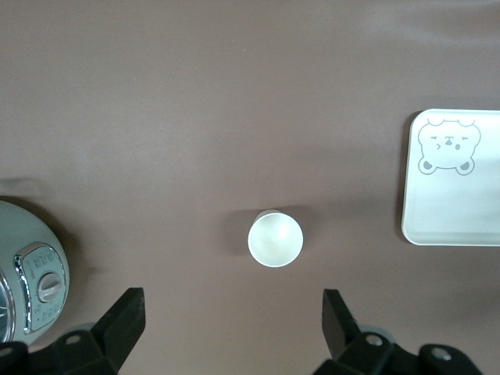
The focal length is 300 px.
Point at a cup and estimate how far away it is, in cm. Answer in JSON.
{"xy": [275, 234], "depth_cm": 48.0}
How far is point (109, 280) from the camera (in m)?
0.512
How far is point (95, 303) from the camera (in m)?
0.518
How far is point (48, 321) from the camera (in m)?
0.441
